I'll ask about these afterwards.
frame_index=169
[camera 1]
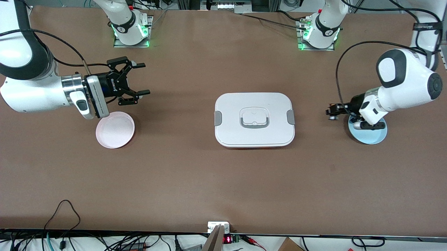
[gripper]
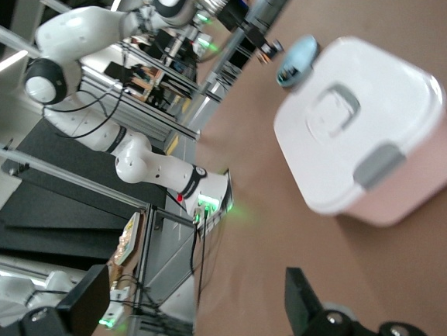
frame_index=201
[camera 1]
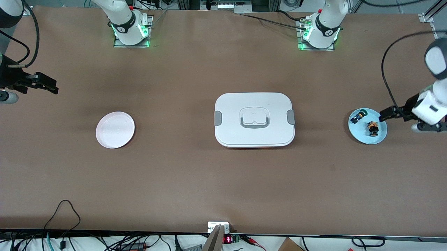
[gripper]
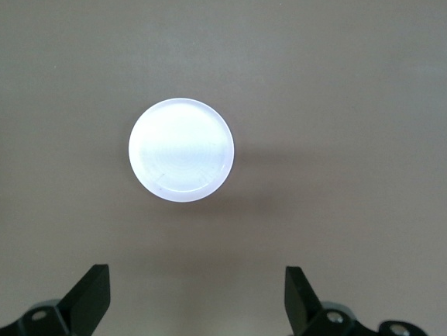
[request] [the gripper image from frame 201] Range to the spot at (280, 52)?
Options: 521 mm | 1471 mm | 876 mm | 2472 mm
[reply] 521 mm
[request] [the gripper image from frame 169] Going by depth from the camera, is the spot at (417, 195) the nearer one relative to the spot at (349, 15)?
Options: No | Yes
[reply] Yes
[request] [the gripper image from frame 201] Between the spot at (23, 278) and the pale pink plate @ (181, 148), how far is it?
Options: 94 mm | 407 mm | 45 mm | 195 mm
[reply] 407 mm
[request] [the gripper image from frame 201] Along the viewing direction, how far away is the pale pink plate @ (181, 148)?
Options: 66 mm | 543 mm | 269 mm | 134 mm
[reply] 543 mm
